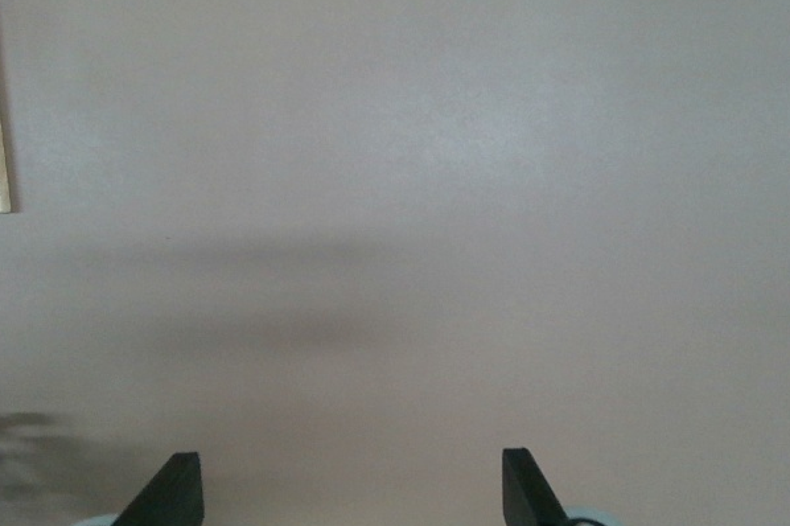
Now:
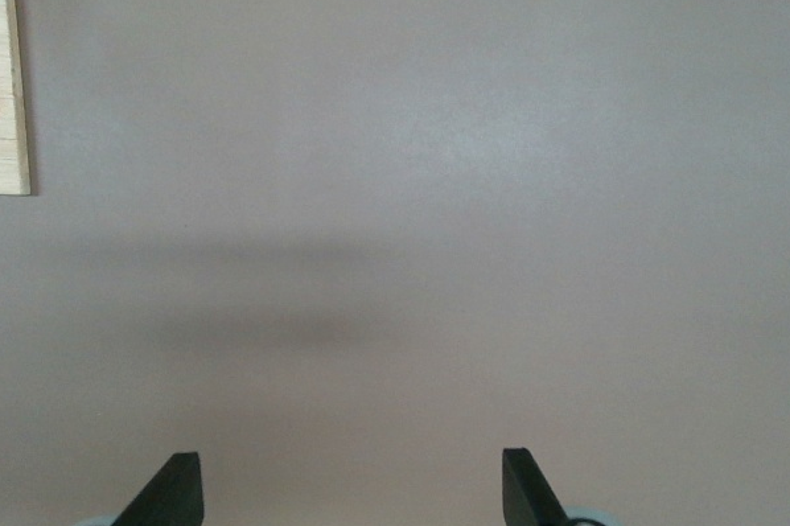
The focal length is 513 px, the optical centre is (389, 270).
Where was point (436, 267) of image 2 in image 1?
[420, 271]
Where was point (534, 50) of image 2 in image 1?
[510, 49]
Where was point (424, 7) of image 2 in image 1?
[398, 9]
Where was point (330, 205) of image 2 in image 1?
[312, 212]
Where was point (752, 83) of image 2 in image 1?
[732, 75]
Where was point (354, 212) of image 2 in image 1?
[336, 218]
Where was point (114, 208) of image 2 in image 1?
[95, 222]
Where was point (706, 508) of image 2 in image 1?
[703, 504]
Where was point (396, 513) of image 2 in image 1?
[390, 519]
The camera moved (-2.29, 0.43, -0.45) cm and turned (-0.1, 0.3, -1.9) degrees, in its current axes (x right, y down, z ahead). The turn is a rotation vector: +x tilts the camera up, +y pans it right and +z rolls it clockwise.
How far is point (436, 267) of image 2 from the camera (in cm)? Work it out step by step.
Same point in image 1: (420, 271)
Lens distortion: small
Corrected for the turn = (420, 271) rotated by (0.1, -0.3, 1.9) degrees = (417, 271)
Shift in x = 417 - 436 = -19 px
Pixels from centre = 417 - 389 = 28 px
Depth = (focal length × move right - pixels from centre × move ahead) / shift = (513 × (-2.29) - 28 × (-0.45)) / (-19) = (-1174.77 - (-12.6)) / (-19) = -1162.17 / (-19) = 61.2 cm
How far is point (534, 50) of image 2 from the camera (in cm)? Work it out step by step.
Same point in image 1: (510, 49)
Lens distortion: small
Corrected for the turn = (510, 49) rotated by (0.1, -0.3, 1.9) degrees = (515, 52)
Shift in x = 515 - 534 = -19 px
Pixels from centre = 515 - 389 = 126 px
Depth = (focal length × move right - pixels from centre × move ahead) / shift = (513 × (-2.29) - 126 × (-0.45)) / (-19) = (-1174.77 - (-56.7)) / (-19) = -1118.07 / (-19) = 58.8 cm
